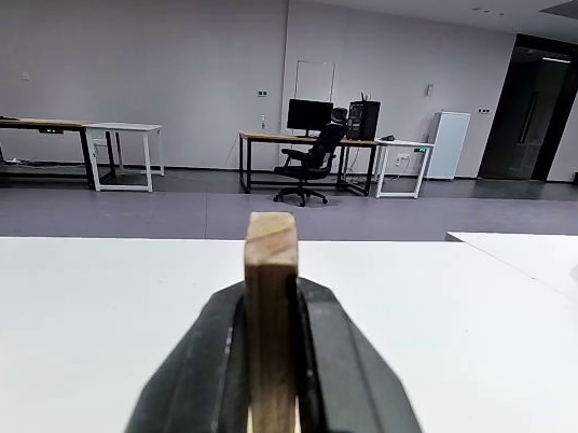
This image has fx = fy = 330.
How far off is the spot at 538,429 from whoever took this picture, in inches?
7.0 in
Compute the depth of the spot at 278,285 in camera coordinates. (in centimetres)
7.6 cm
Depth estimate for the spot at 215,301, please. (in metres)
0.077 m
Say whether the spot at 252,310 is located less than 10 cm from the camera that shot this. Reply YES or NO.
YES
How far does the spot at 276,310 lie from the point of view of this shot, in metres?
0.076 m
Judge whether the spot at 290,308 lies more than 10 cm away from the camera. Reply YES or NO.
NO
